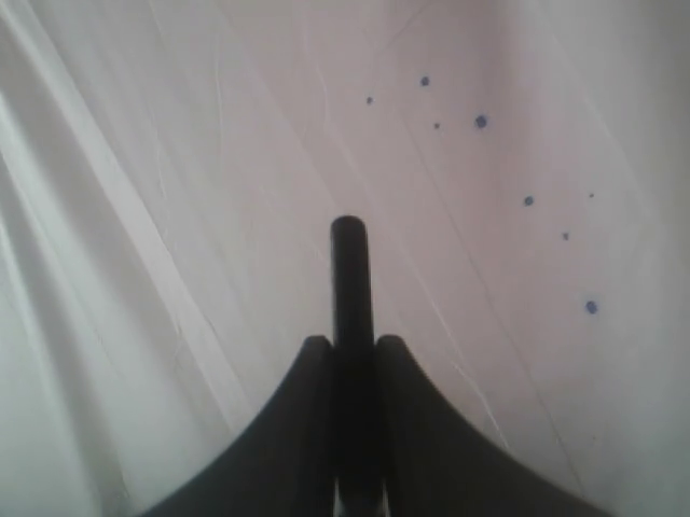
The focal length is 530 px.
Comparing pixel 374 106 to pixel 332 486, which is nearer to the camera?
pixel 332 486

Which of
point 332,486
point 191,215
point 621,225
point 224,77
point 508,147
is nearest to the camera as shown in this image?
point 332,486

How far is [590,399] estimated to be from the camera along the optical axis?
481mm

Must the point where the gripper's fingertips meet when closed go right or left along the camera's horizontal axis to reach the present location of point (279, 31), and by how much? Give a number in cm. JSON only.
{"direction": "left", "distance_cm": 6.9}

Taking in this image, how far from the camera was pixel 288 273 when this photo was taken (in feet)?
2.10

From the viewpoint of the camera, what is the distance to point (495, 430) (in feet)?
1.77

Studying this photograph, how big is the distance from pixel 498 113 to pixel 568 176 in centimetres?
8.0

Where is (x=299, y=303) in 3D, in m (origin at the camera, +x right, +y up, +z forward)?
(-0.054, -0.081, 0.641)

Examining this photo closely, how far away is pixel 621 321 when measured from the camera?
1.472ft

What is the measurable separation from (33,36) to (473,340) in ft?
2.50

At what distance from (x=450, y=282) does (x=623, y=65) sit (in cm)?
23.9

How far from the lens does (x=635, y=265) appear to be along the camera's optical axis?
43.2 cm

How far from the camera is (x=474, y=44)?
1.509 ft

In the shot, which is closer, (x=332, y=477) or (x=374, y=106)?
(x=332, y=477)

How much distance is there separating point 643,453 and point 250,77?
1.753 ft

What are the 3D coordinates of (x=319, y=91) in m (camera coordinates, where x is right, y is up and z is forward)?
(-0.025, 0.151, 0.554)

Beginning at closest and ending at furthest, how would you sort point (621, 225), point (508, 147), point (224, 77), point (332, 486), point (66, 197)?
point (332, 486) < point (621, 225) < point (508, 147) < point (224, 77) < point (66, 197)

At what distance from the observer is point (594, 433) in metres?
0.49

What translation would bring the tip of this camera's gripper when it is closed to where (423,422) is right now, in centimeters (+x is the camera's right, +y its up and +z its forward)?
(1.1, 0.5, -3.9)

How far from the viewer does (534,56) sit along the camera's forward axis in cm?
43.7

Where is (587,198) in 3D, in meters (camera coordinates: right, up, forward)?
(0.201, 0.031, 0.441)

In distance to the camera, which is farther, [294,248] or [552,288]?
[294,248]

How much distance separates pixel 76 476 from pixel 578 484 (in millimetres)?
955

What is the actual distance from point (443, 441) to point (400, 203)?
46.6 centimetres

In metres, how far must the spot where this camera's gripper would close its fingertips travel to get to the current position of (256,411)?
0.65

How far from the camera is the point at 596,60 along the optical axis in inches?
16.19

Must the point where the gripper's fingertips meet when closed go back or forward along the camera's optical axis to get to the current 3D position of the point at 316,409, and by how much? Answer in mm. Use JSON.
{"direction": "back", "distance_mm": 33}
